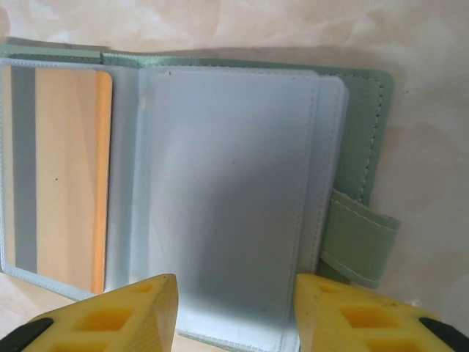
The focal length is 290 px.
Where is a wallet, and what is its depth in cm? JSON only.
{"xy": [239, 163], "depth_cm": 9.1}
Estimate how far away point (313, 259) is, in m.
0.090
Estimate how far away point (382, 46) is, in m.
0.083
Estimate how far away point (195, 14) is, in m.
0.099
